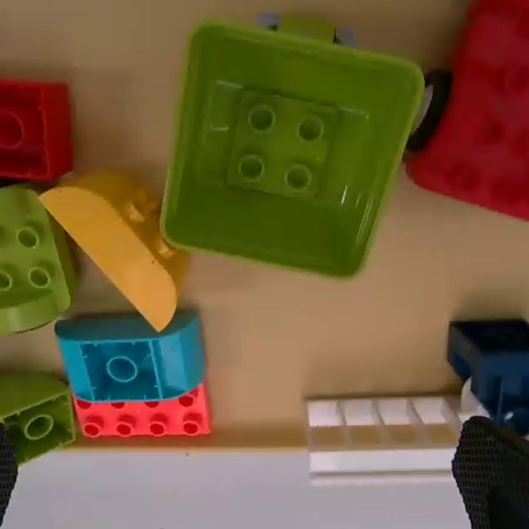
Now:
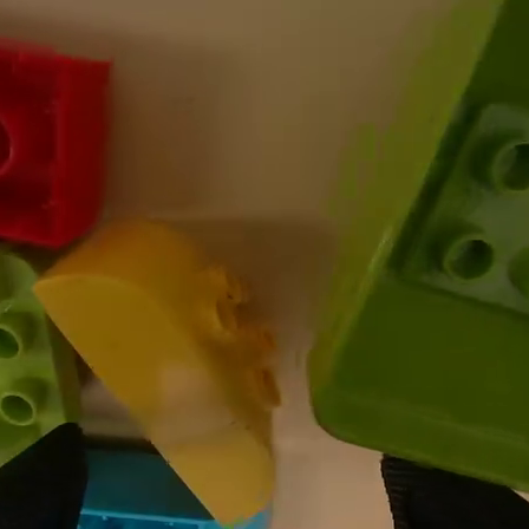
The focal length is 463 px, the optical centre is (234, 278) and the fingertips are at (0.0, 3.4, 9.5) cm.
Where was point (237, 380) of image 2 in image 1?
[152, 243]
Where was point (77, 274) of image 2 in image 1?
[62, 187]
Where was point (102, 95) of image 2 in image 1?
[65, 100]
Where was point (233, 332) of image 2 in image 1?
[147, 218]
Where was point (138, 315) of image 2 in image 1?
[94, 205]
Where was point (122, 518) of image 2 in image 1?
[105, 344]
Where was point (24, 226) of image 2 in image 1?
[32, 170]
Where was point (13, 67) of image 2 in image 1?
[18, 92]
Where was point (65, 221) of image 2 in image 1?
[52, 163]
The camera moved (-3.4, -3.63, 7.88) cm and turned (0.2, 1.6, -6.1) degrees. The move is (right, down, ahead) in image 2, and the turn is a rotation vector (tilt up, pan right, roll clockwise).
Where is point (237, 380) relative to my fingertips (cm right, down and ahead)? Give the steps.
In image 1: (152, 243)
Lens distortion: small
Without the rotation = (152, 243) rotated by (-0.2, -1.6, 6.1) degrees = (143, 235)
Parallax in y = 235 − 380 = -145 px
Pixels from centre = 235 − 278 = -43 px
Depth = (focal length × move down − pixels from centre × move ahead) ÷ parallax = (463 × (-3.63) − (-43) × 7.88) ÷ (-145) = (-1680.69 − (-338.84)) ÷ (-145) = -1341.85 ÷ (-145) = 9.3 cm
Right of the camera = (x − centre x) × depth ÷ focal length = (237 − 234) × 9.3 ÷ 463 = 0.1 cm
Down from the camera = (y − centre y) × depth ÷ focal length = (380 − 278) × 9.3 ÷ 463 = 2.0 cm
From the fingertips = (right, down, depth) − fingertips = (0.1, 2.0, 9.3) − (0.0, 3.4, 9.5) = (0.1, -1.4, -0.2) cm
Is that point where the fingertips would close? maybe
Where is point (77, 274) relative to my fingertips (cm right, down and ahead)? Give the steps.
In image 1: (62, 187)
Lens distortion: small
Without the rotation = (62, 187) rotated by (-0.2, -1.6, 6.1) degrees = (58, 169)
Parallax in y = 169 − 274 = -105 px
Pixels from centre = 169 − 278 = -109 px
Depth = (focal length × move down − pixels from centre × move ahead) ÷ parallax = (463 × (-3.63) − (-109) × 7.88) ÷ (-105) = (-1680.69 − (-858.92)) ÷ (-105) = -821.77 ÷ (-105) = 7.8 cm
Right of the camera = (x − centre x) × depth ÷ focal length = (77 − 234) × 7.8 ÷ 463 = -2.6 cm
Down from the camera = (y − centre y) × depth ÷ focal length = (274 − 278) × 7.8 ÷ 463 = -0.1 cm
From the fingertips = (right, down, depth) − fingertips = (-2.6, -0.1, 7.8) − (0.0, 3.4, 9.5) = (-2.6, -3.5, -1.7) cm
Is that point where the fingertips would close? no
